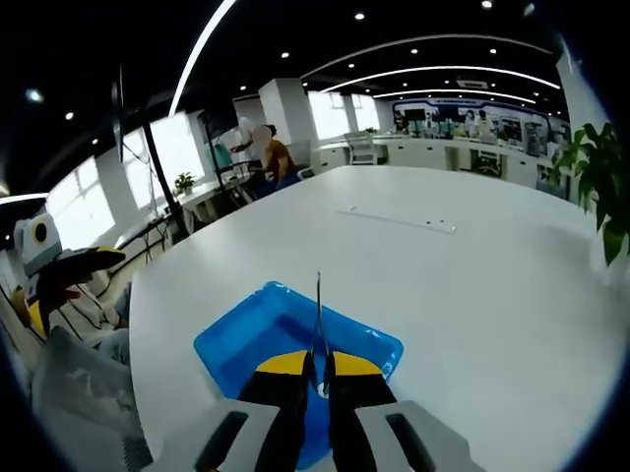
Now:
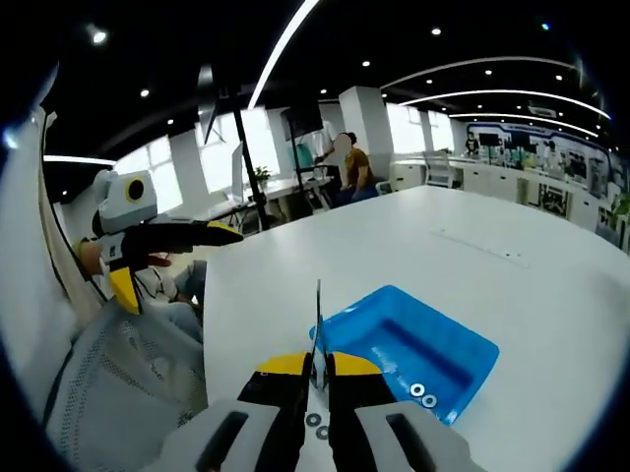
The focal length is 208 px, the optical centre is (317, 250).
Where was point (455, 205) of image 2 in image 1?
[375, 181]
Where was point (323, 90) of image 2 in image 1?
[242, 87]
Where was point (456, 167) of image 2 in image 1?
[380, 144]
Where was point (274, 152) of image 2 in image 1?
[197, 156]
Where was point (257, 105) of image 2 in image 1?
[177, 111]
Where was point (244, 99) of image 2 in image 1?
[162, 108]
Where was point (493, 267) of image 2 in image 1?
[411, 238]
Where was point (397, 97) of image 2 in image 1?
[318, 85]
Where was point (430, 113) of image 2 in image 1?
[354, 96]
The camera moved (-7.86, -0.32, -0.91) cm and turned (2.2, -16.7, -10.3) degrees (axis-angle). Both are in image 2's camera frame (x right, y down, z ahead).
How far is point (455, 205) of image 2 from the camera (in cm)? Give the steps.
Same point in image 1: (375, 181)
Lens distortion: too large to triangulate
Estimated depth ~ 66.2 cm
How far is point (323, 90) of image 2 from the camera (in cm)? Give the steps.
Same point in image 1: (242, 87)
Lens distortion: too large to triangulate
Estimated depth ~ 340.9 cm
